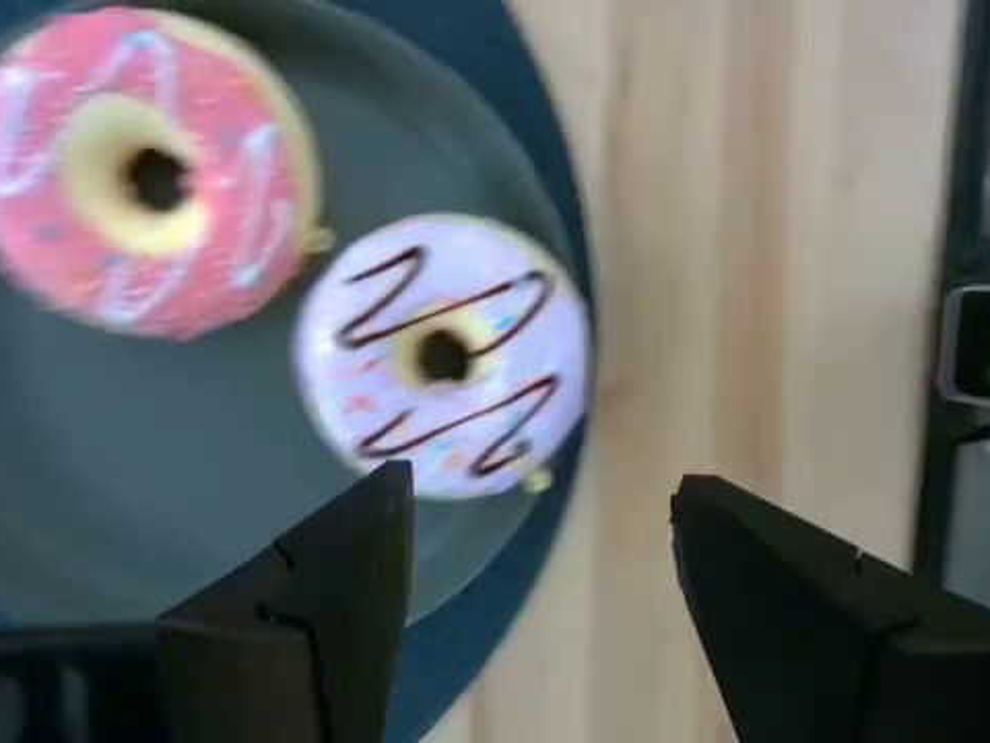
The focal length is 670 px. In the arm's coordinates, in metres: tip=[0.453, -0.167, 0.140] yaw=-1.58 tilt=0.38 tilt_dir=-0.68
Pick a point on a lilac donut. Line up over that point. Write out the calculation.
Lilac donut: at (440, 356)
Going straight down, the gripper lands at: (465, 435)
Offset right in the image ≈ -0.005 m
Offset up in the image ≈ 0.021 m
Image right, in the arm's axes = (cos(yaw), sin(yaw)) = (cos(-1.58), sin(-1.58)) = (-0.009, -1.000)
Image up, in the arm's axes = (-sin(yaw), cos(yaw)) = (1.000, -0.009)
Move = offset right × image right + offset up × image up = -0.005 × (-0.009, -1.000) + 0.021 × (1.000, -0.009) = (0.021, 0.005) m
Goal = tip + move = (0.453, -0.167) + (0.021, 0.005) = (0.474, -0.162) m
Length of the move = √(0.021² + 0.005²) = 0.022 m
Already lined up (within 0.02 m)? 0.022 ≥ 0.02, so no
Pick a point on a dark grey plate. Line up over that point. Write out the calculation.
Dark grey plate: at (71, 475)
Going straight down, the gripper lands at: (465, 435)
Offset right in the image ≈ -0.107 m
Offset up in the image ≈ -0.012 m
Image right, in the arm's axes = (cos(yaw), sin(yaw)) = (cos(-1.58), sin(-1.58)) = (-0.009, -1.000)
Image up, in the arm's axes = (-sin(yaw), cos(yaw)) = (1.000, -0.009)
Move = offset right × image right + offset up × image up = -0.107 × (-0.009, -1.000) + (-0.012) × (1.000, -0.009) = (-0.011, 0.107) m
Goal = tip + move = (0.453, -0.167) + (-0.011, 0.107) = (0.442, -0.060) m
Length of the move = √((-0.011)² + 0.107²) = 0.108 m
Already lined up (within 0.02 m)? 0.108 ≥ 0.02, so no
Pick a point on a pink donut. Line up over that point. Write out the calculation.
Pink donut: at (135, 176)
Going straight down, the gripper lands at: (465, 435)
Offset right in the image ≈ -0.083 m
Offset up in the image ≈ 0.067 m
Image right, in the arm's axes = (cos(yaw), sin(yaw)) = (cos(-1.58), sin(-1.58)) = (-0.009, -1.000)
Image up, in the arm's axes = (-sin(yaw), cos(yaw)) = (1.000, -0.009)
Move = offset right × image right + offset up × image up = -0.083 × (-0.009, -1.000) + 0.067 × (1.000, -0.009) = (0.068, 0.082) m
Goal = tip + move = (0.453, -0.167) + (0.068, 0.082) = (0.521, -0.085) m
Length of the move = √(0.068² + 0.082²) = 0.107 m
Already lined up (within 0.02 m)? 0.107 ≥ 0.02, so no
